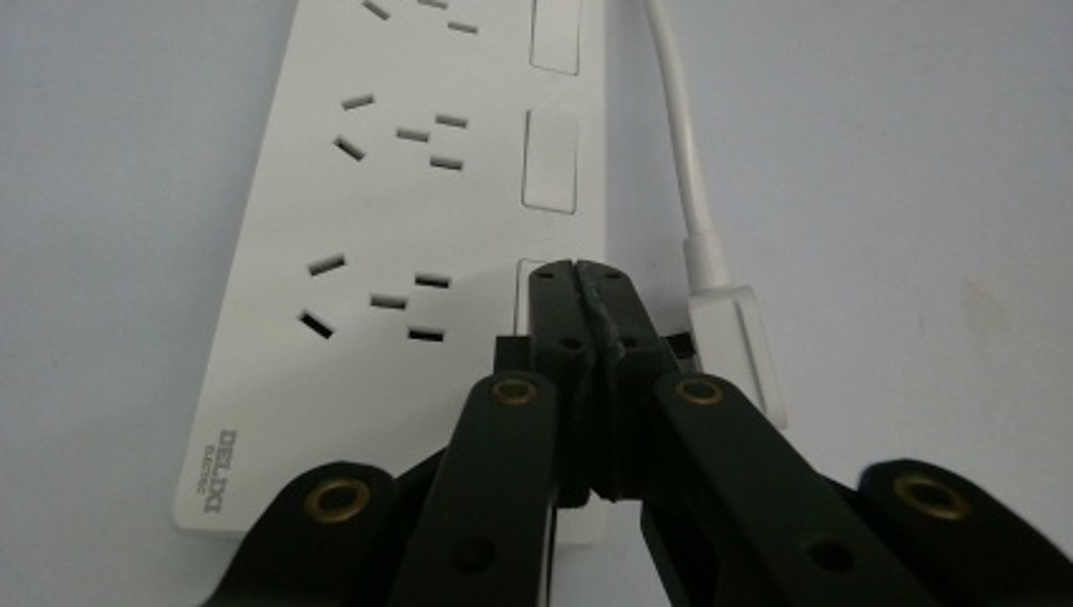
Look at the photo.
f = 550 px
**Question:** In the displayed image, does the rectangular rocker switches lie down or up relative to the grey brand lettering?
**Answer:** up

**Question:** For the grey brand lettering, the stationary target, which direction must the rectangular rocker switches be moved horizontally in the image?
**Answer:** left

**Question:** if the fingers only open to 2.9 cm, is one of the rectangular rocker switches too wide for them? Reply YES or NO.
**Answer:** NO

